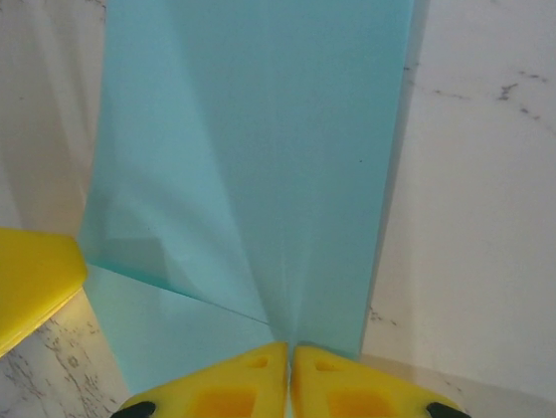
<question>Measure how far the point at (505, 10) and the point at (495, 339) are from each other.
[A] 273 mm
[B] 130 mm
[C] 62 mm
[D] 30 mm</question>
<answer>C</answer>
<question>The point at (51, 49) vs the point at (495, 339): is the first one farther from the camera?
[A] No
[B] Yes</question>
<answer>B</answer>
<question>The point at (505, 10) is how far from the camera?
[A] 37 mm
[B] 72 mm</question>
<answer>B</answer>
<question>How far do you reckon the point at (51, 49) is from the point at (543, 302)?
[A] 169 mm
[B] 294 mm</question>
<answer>A</answer>
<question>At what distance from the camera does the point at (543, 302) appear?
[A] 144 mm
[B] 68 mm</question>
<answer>B</answer>
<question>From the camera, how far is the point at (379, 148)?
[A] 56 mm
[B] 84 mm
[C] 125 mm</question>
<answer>B</answer>
